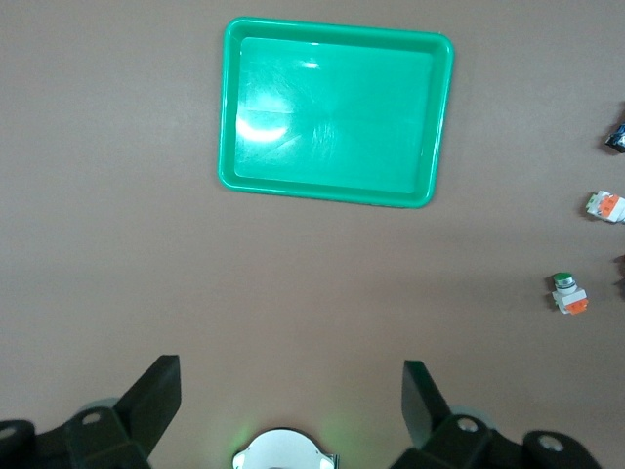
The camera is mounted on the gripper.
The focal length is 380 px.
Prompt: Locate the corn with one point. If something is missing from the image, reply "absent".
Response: absent

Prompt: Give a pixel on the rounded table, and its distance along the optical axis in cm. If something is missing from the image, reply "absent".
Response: absent

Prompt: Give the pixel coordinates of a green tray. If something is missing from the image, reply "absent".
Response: (332, 111)

